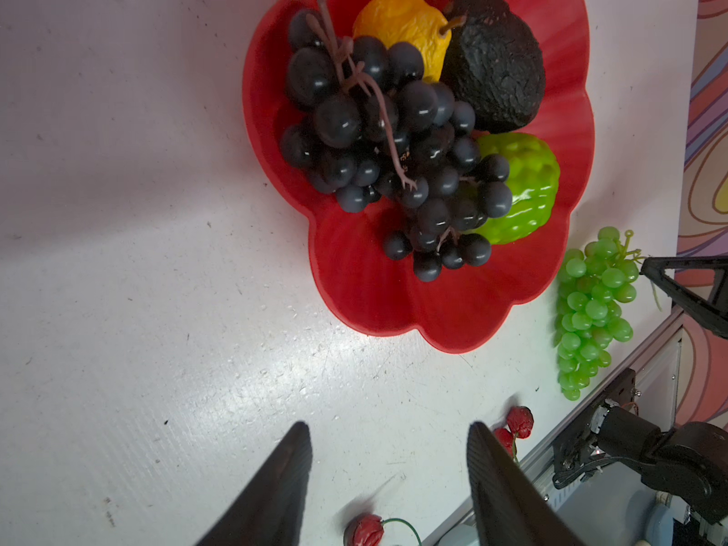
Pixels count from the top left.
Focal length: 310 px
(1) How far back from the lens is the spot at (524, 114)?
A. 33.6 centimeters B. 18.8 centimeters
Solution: B. 18.8 centimeters
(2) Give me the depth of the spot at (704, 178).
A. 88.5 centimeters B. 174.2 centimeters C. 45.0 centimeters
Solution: C. 45.0 centimeters
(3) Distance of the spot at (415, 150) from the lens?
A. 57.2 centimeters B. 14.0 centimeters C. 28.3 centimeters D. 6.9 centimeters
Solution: B. 14.0 centimeters
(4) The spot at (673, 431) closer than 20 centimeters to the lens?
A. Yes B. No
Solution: B. No
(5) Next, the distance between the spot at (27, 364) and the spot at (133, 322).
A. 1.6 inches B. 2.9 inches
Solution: A. 1.6 inches
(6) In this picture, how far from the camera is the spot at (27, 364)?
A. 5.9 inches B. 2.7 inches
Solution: A. 5.9 inches
